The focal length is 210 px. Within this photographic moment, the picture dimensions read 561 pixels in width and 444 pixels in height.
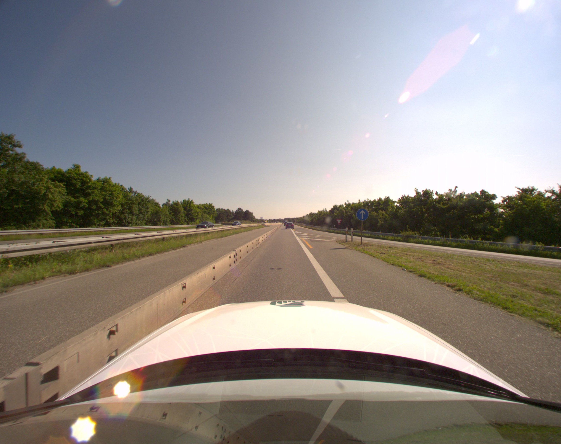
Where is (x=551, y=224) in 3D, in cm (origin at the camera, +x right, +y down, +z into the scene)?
(2011, 28, 1580)

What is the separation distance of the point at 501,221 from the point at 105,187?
150ft

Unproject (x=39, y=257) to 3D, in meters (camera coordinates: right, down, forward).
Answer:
(-7.77, 1.15, 6.65)

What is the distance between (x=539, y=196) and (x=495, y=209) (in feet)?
16.7

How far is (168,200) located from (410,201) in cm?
6470

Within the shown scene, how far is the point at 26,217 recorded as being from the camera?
2073 centimetres

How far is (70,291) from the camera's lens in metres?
4.75

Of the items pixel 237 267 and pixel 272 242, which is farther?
pixel 272 242

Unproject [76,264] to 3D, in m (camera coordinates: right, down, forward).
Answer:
(-6.69, 1.38, 6.74)

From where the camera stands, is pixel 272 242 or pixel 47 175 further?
pixel 47 175

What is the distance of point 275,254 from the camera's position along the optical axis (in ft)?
32.0

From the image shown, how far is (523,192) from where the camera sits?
19.5 metres

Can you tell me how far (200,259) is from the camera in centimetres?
868

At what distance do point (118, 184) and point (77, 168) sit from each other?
23.1 feet

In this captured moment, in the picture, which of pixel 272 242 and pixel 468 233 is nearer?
pixel 272 242

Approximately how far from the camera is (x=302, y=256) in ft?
30.1

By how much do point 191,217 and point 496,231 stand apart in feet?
205

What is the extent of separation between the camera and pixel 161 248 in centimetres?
1101

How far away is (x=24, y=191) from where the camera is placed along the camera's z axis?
21.3m

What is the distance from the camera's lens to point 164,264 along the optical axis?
770 centimetres

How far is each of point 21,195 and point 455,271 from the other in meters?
36.0

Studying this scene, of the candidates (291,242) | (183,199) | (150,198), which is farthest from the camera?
(183,199)

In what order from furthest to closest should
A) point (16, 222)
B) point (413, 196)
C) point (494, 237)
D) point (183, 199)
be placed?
point (183, 199), point (413, 196), point (16, 222), point (494, 237)
